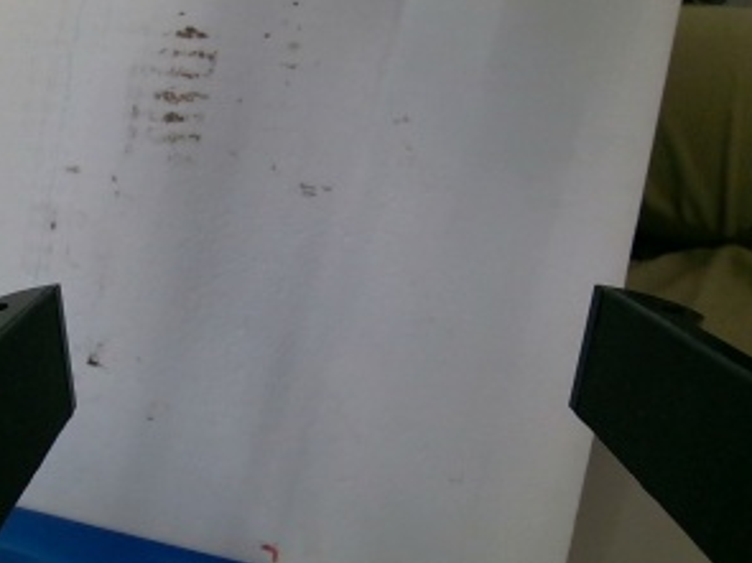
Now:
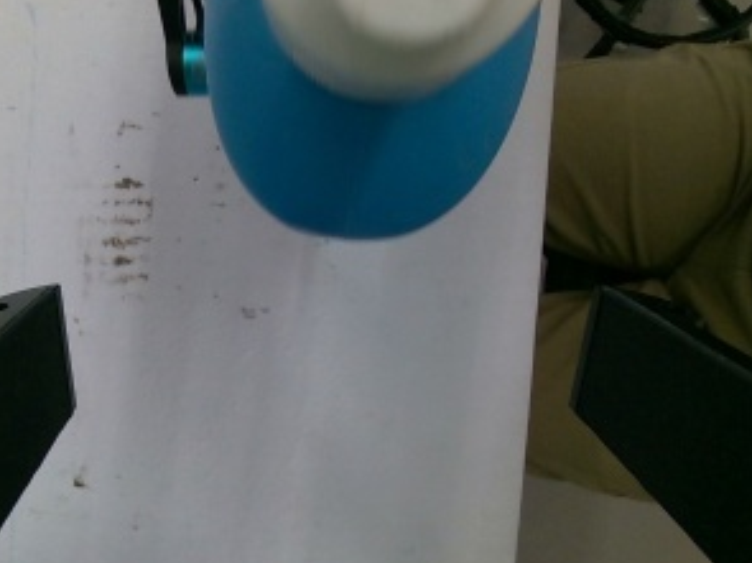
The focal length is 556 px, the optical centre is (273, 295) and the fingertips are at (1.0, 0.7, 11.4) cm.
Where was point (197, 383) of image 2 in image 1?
[240, 262]
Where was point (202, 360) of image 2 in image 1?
[249, 237]
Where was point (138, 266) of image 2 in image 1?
[191, 125]
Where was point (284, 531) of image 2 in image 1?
[316, 441]
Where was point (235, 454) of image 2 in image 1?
[272, 348]
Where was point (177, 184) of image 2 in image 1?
[246, 39]
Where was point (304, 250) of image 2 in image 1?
[379, 127]
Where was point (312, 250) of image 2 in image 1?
[388, 128]
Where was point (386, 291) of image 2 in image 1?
[466, 181]
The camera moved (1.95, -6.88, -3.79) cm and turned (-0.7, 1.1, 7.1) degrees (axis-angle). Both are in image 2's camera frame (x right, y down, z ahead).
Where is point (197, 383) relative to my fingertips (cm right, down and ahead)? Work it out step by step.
In image 1: (240, 262)
Lens distortion: small
Without the rotation = (240, 262) rotated by (0.7, -1.1, -7.1) degrees = (225, 260)
Shift in y = 260 − 383 = -123 px
Pixels from centre = 260 − 295 = -35 px
Depth = (focal length × move down − pixels from centre × move ahead) / shift = (556 × (-6.88) − (-35) × (-3.79)) / (-123) = (-3825.28 − 132.65) / (-123) = -3957.93 / (-123) = 32.2 cm
Right of the camera = (x − centre x) × depth / focal length = (197 − 273) × 32.2 / 556 = -4.4 cm
Down from the camera = (y − centre y) × depth / focal length = (383 − 295) × 32.2 / 556 = 5.1 cm
From the fingertips = (right, down, depth) − fingertips = (-4.4, 5.1, 32.2) − (1.0, 0.7, 11.4) = (-5.4, 4.4, 20.8) cm
Between the fingers? no
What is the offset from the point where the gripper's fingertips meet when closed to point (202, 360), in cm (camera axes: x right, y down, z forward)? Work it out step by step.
In image 1: (249, 237)
Lens distortion: small
Without the rotation = (249, 237) rotated by (0.7, -1.1, -7.1) degrees = (231, 234)
Shift in y = 234 − 360 = -126 px
Pixels from centre = 234 − 295 = -61 px
Depth = (focal length × move down − pixels from centre × move ahead) / shift = (556 × (-6.88) − (-61) × (-3.79)) / (-126) = (-3825.28 − 231.19) / (-126) = -4056.47 / (-126) = 32.2 cm
Right of the camera = (x − centre x) × depth / focal length = (202 − 273) × 32.2 / 556 = -4.1 cm
Down from the camera = (y − centre y) × depth / focal length = (360 − 295) × 32.2 / 556 = 3.8 cm
From the fingertips = (right, down, depth) − fingertips = (-4.1, 3.8, 32.2) − (1.0, 0.7, 11.4) = (-5.1, 3.1, 20.8) cm
Between the fingers? no
